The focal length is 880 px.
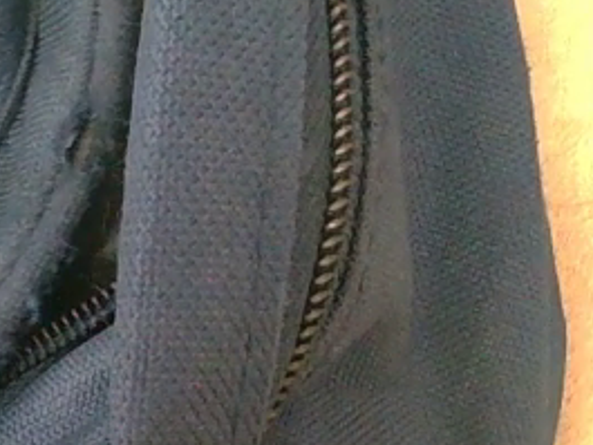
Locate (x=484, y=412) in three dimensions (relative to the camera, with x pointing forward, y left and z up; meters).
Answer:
(0.116, -0.024, -0.025)

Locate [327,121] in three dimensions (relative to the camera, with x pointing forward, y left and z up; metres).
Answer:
(0.097, -0.003, 0.010)

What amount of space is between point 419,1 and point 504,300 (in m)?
0.039

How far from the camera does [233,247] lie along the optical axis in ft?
0.266

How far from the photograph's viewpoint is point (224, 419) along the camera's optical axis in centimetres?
8.0

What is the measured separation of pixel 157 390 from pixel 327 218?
29 mm

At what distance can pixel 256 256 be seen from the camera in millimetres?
82

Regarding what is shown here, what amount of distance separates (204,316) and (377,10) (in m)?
0.046

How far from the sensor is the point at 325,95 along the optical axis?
96 mm

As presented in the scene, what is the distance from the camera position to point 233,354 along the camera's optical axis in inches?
3.17

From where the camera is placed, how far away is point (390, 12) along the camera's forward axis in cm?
11.1

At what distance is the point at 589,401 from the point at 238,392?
6.9 centimetres

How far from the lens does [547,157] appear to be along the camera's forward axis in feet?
0.457

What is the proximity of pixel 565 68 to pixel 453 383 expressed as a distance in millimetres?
53

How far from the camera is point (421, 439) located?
11.2 cm

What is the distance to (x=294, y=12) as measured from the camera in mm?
88

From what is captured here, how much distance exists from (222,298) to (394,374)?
0.124 feet

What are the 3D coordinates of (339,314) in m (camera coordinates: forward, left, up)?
(0.098, -0.004, -0.010)
